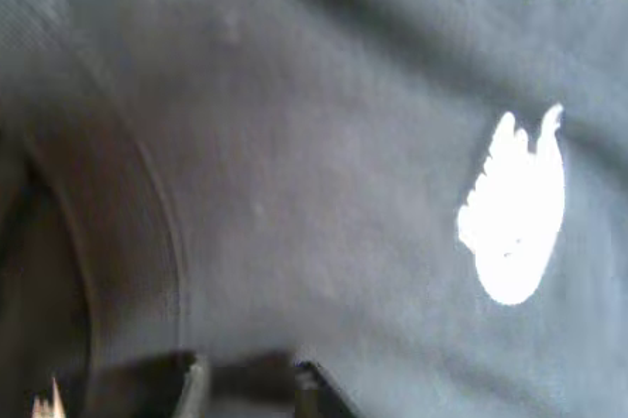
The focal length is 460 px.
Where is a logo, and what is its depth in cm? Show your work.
Location: (514, 208)
Edges: (483, 288), (555, 105)
Size in the image = √((555 − 483)² + (288 − 105)²) = 197 px
Actual size ≈ 4.8 cm
Depth = focal length × actual size / size in the image = 460 × 4.8 / 197 = 11.2 cm
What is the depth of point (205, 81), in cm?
9.6
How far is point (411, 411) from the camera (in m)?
0.115
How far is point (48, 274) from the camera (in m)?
0.095
